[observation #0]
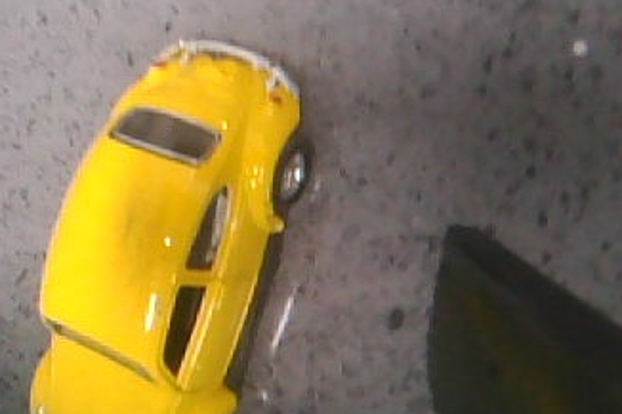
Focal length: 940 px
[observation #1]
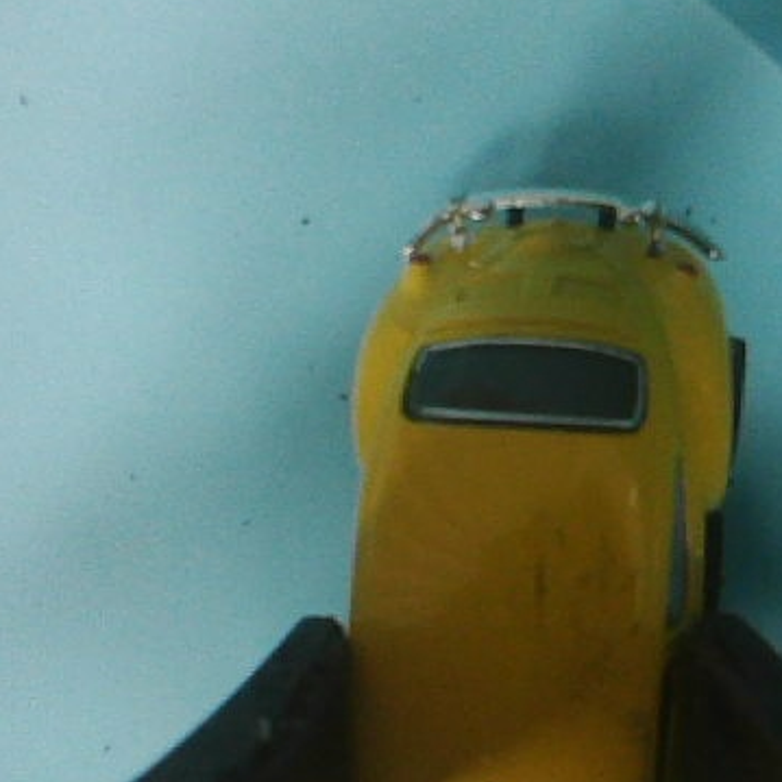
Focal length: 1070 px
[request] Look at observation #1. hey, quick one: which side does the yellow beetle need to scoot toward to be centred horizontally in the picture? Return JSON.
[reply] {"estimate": "left"}
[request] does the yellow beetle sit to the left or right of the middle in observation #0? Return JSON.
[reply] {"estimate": "left"}
